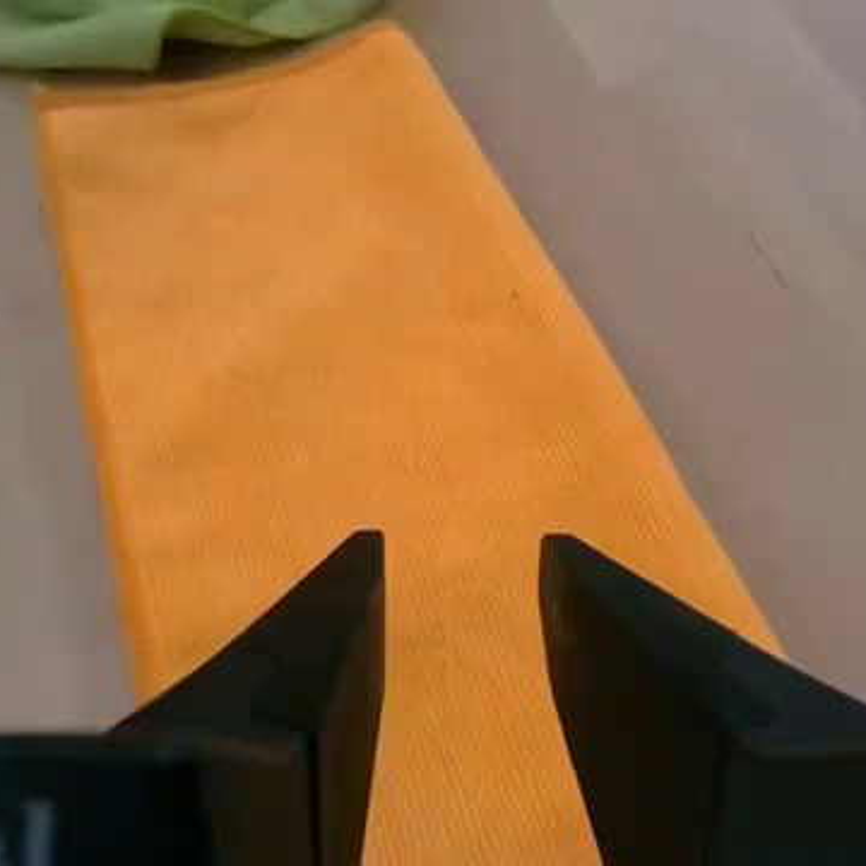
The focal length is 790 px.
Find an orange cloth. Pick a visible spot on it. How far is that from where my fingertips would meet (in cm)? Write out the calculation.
Where the fingertips would meet: at (485, 567), depth ~ 10.9 cm
Orange cloth: at (352, 376), depth ~ 23.2 cm
Forward = object depth - fingertip depth = 23.2 - 10.9 = 12.3 cm
Right of the fingertips ~ -2.7 cm
Down from the fingertips ~ -3.5 cm
Total distance = sqrt(forward**2 + right**2 + down**2) = sqrt(12.3**2 + (-2.7)**2 + (-3.5)**2) = 13.1 cm
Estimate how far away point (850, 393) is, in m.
0.234
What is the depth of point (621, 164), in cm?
28.2
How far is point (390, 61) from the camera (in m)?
0.295
